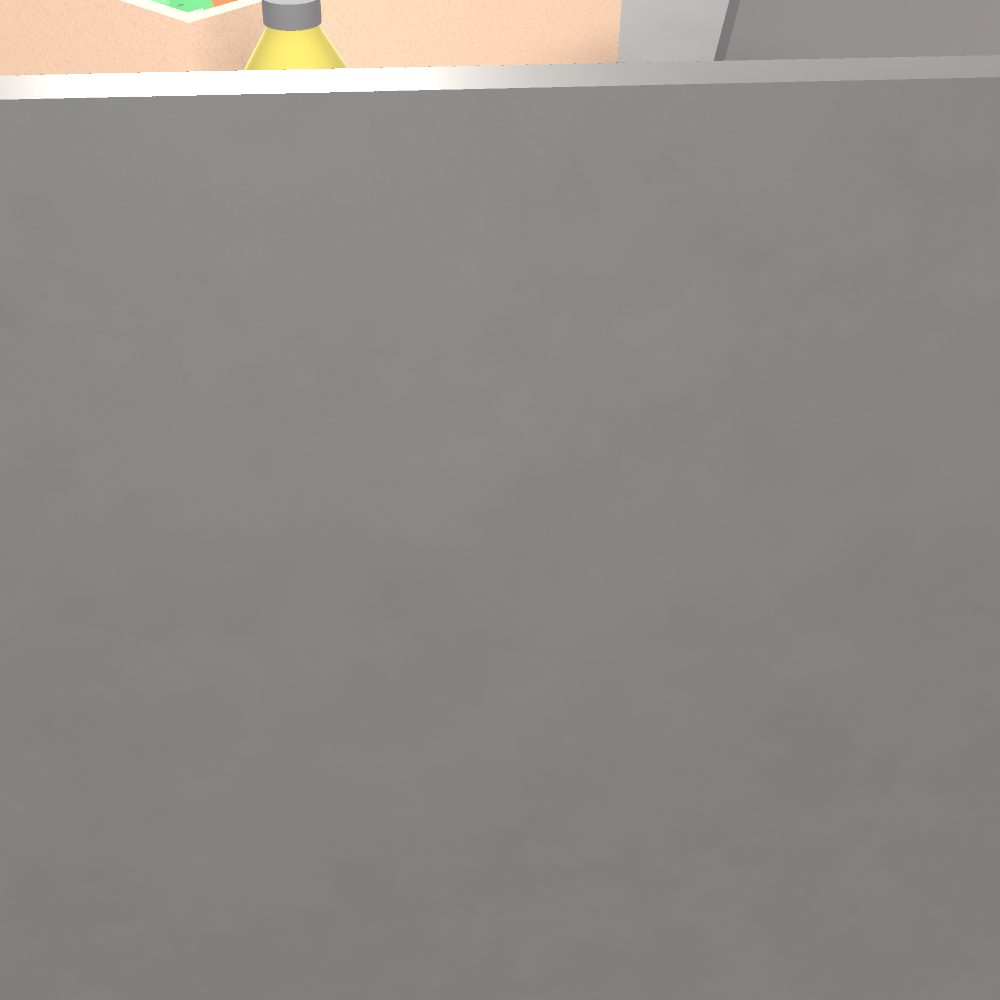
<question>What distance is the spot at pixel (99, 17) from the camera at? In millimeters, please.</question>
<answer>735 mm.</answer>
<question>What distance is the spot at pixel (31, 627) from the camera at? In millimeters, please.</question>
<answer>494 mm.</answer>
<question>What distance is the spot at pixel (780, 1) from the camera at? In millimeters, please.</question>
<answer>904 mm.</answer>
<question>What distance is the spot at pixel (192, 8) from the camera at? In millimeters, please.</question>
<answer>915 mm.</answer>
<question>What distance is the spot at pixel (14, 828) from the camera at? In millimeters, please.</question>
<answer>559 mm.</answer>
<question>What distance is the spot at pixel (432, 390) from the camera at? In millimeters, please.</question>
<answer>452 mm.</answer>
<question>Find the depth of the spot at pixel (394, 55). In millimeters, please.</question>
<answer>817 mm.</answer>
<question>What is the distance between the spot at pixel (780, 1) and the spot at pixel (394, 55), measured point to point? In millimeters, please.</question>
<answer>280 mm.</answer>
